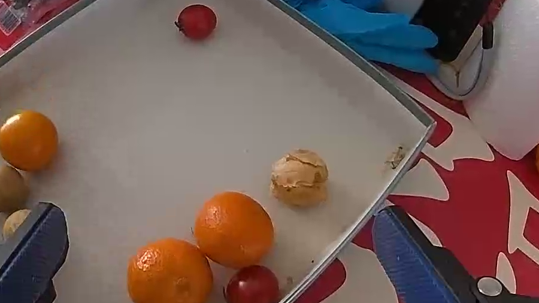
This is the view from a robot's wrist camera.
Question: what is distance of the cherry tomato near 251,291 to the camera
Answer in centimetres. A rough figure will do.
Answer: 14 centimetres

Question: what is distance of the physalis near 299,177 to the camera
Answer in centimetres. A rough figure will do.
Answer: 17 centimetres

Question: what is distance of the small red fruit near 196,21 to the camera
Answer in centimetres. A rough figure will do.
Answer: 23 centimetres

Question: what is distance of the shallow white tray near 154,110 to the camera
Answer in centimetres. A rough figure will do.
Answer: 21 centimetres

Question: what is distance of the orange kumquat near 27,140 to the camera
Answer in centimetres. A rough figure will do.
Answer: 18 centimetres

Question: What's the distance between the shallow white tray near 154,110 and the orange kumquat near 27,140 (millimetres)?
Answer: 75 millimetres

